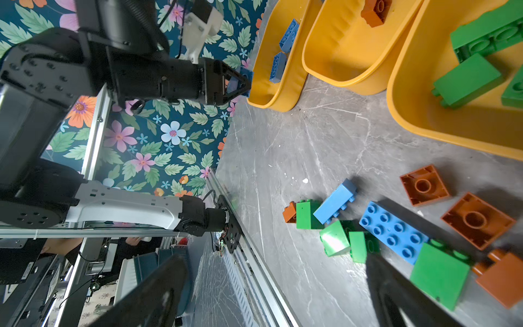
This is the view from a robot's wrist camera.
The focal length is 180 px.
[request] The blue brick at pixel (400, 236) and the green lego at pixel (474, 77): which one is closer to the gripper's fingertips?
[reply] blue brick
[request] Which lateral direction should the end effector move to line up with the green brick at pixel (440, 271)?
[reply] right
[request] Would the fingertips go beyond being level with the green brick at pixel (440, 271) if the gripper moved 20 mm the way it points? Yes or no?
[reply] No
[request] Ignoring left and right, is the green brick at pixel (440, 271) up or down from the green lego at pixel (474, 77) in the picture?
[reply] down
